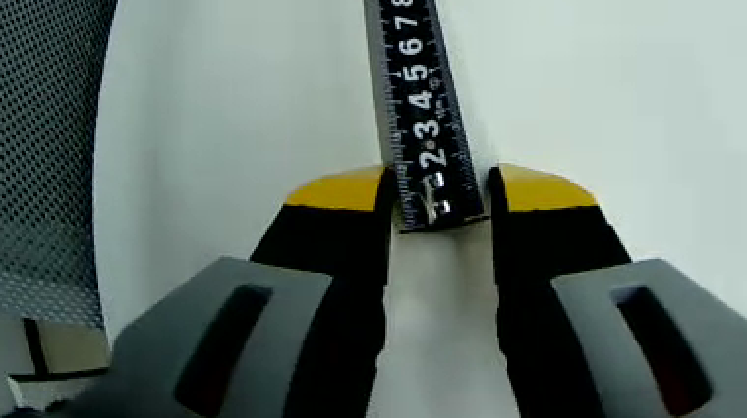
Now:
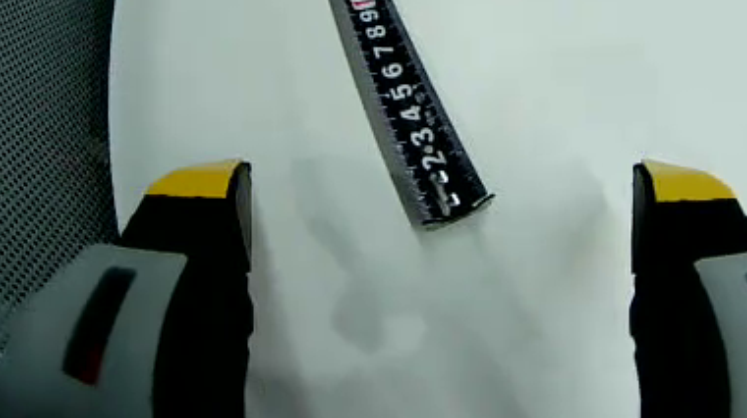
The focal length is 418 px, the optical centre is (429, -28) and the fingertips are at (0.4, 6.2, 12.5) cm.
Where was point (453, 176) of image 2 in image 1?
[450, 181]
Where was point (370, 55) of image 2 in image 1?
[390, 25]
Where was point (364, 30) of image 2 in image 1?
out of view
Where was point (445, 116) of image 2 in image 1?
[456, 111]
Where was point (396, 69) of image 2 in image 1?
[415, 46]
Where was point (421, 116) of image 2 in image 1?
[431, 105]
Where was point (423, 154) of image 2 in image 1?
[423, 148]
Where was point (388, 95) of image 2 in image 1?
[399, 74]
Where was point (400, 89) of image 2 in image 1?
[414, 69]
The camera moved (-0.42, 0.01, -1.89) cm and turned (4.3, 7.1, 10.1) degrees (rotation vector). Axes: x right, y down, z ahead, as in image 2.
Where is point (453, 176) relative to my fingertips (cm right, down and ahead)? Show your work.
In image 1: (450, 181)
Lens distortion: too large to triangulate
Depth by eye ≈ 12.9 cm
Right of the camera ≈ 0.8 cm
Down from the camera ≈ 6.9 cm
Offset = (right, down, depth) - fingertips = (0.8, 6.9, 12.9) - (0.4, 6.2, 12.5) = (0.4, 0.7, 0.4) cm
Between the fingers? yes
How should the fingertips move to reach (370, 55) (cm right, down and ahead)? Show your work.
In image 1: (390, 25)
Lens distortion: small
Without the rotation = (390, 25) rotated by (-4.3, -7.1, -10.1) degrees = (349, 69)
Shift in x = 349 - 370 = -21 px
Pixels from centre = 349 - 429 = -80 px
Depth = (focal length × move right - pixels from centre × move ahead) / shift = (418 × (-0.42) - (-80) × (-1.89)) / (-21) = (-175.56 - 151.2) / (-21) = -326.76 / (-21) = 15.6 cm
Right of the camera = (x - centre x) × depth / focal length = (370 - 429) × 15.6 / 418 = -2.2 cm
Down from the camera = (y - centre y) × depth / focal length = (55 - (-28)) × 15.6 / 418 = 3.1 cm
Offset = (right, down, depth) - fingertips = (-2.2, 3.1, 15.6) - (0.4, 6.2, 12.5) = (-2.6, -3.1, 3.1) cm
Between the fingers? no
